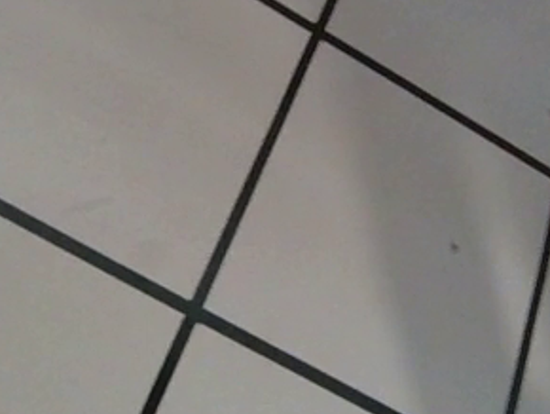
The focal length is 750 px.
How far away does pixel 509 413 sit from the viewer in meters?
0.232

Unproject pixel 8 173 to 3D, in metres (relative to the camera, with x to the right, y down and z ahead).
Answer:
(-0.069, -0.009, 0.190)

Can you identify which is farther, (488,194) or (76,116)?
(488,194)

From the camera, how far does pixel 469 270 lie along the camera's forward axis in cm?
24.0

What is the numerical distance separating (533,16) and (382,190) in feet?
0.340

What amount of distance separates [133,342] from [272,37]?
4.07 inches

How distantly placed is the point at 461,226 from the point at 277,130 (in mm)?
67

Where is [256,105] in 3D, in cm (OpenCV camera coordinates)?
(-0.6, -3.1, 22.5)

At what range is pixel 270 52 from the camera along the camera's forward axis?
0.232 meters

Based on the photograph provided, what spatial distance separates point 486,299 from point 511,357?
0.019m

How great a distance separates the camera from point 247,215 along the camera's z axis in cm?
21.4

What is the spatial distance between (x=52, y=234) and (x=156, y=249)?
0.028 metres

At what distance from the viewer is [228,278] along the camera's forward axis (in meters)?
0.207

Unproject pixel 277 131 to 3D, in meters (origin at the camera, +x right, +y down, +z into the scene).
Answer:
(0.001, -0.023, 0.226)

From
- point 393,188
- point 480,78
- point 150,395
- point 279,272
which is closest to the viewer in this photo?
point 150,395

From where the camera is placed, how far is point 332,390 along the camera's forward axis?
8.32 inches

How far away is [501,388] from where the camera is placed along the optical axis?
0.233m

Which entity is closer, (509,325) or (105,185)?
(105,185)

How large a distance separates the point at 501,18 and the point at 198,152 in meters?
0.133

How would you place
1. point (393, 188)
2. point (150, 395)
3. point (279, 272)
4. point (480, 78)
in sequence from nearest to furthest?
point (150, 395) < point (279, 272) < point (393, 188) < point (480, 78)

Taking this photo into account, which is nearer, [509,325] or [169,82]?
[169,82]

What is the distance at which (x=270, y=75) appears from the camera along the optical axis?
230mm

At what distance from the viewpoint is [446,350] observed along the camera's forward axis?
0.751ft
